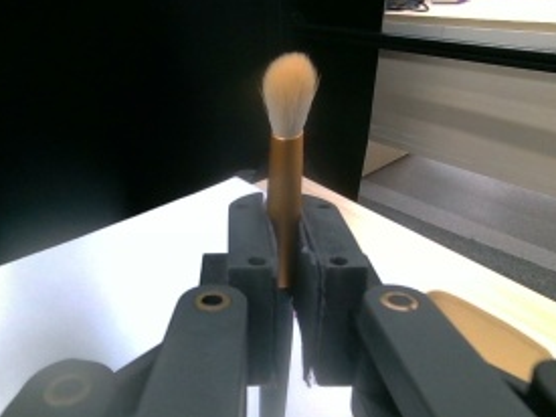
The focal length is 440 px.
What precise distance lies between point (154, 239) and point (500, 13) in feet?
4.357

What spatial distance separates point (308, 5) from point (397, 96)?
1.669 ft

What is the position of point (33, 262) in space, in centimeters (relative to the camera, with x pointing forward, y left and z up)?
(49.9, 29.1, -6.4)

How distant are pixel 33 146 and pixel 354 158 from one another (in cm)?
94.6

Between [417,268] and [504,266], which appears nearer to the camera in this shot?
[417,268]

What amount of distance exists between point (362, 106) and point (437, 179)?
795mm

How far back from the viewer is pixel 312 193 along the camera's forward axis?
65.2 cm

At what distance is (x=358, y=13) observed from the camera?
1266 millimetres

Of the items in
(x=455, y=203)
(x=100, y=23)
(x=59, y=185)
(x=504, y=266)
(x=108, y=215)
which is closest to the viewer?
(x=100, y=23)

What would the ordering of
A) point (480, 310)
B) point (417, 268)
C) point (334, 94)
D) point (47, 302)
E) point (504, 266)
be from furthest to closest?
point (504, 266), point (334, 94), point (417, 268), point (47, 302), point (480, 310)

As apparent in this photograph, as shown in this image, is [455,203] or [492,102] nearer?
[492,102]

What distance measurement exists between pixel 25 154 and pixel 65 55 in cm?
24.9

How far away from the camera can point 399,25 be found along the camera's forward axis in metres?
1.431

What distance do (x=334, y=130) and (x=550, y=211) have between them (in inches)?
36.91

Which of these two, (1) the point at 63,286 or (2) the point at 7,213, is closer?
(1) the point at 63,286

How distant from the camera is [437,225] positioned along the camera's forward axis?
1695 mm

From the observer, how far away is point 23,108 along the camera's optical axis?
942mm

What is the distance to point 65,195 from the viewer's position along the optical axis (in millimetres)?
1071

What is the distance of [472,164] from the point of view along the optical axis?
1533mm

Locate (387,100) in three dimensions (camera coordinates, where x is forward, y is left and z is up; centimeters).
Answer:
(168.5, -40.6, 40.7)

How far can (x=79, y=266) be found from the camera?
48.8 centimetres

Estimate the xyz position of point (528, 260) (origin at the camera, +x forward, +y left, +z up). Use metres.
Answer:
(1.525, -0.824, -0.170)

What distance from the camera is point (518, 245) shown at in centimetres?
156.3
